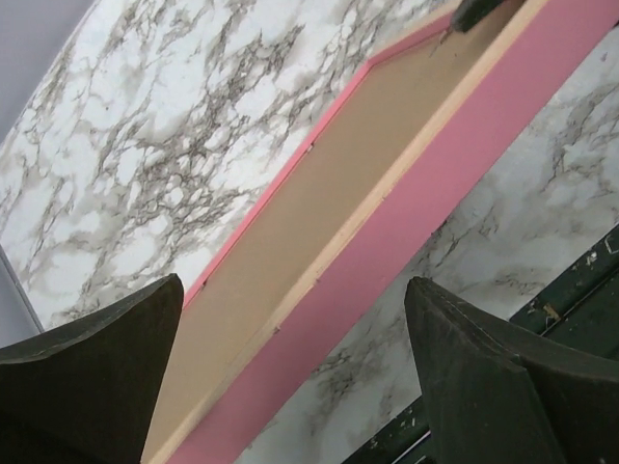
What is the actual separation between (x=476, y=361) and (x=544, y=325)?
31.2 cm

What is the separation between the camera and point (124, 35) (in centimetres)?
58.9

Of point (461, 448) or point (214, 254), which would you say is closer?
point (461, 448)

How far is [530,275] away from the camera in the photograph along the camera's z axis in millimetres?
352

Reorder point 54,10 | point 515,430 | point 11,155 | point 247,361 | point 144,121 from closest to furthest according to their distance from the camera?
point 515,430 < point 247,361 < point 144,121 < point 54,10 < point 11,155

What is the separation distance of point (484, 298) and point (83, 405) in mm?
348

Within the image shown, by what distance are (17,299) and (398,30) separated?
2.234 ft

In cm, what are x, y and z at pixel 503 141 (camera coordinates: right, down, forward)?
(5.8, -2.7, 12.0)

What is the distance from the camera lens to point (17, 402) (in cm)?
6.4

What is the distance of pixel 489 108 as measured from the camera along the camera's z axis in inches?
4.62

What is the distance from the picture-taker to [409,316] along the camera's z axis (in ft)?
0.473

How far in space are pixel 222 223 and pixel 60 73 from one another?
404mm

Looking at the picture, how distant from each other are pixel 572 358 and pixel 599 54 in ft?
1.270

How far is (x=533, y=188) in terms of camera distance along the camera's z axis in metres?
0.358

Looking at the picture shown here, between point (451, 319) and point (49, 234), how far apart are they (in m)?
0.657

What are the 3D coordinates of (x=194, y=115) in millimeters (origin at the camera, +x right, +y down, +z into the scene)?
(-146, -148, 519)

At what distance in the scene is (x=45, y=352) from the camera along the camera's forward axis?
0.258 ft

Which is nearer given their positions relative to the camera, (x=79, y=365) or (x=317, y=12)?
(x=79, y=365)

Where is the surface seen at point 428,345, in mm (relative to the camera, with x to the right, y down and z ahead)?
(36, 34, 121)

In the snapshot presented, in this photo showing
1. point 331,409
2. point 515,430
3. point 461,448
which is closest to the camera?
point 515,430

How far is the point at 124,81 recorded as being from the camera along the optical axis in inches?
22.74

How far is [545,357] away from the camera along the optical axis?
0.074 metres

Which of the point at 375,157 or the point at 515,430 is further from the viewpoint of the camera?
the point at 375,157
